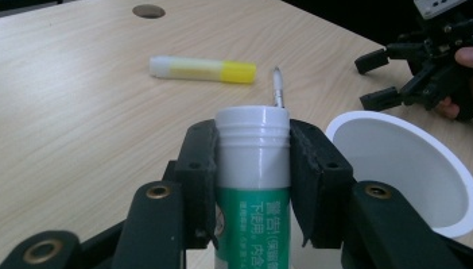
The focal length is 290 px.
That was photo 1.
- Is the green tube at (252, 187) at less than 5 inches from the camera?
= yes
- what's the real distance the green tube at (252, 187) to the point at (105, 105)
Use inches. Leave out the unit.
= 9.7
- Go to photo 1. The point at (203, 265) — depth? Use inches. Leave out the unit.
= 8.0
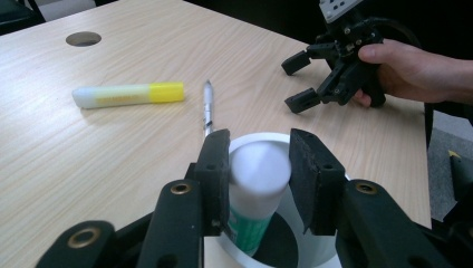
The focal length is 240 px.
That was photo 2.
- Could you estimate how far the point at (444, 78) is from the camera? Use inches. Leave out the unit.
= 10.4
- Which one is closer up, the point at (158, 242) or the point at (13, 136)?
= point at (158, 242)
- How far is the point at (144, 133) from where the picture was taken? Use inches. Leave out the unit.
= 10.6
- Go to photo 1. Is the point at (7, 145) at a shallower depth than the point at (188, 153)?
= no
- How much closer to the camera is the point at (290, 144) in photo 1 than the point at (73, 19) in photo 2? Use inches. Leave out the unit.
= 12.7
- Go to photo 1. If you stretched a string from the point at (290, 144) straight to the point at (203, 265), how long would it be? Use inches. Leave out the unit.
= 5.6
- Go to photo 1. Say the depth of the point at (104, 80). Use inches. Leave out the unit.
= 12.3
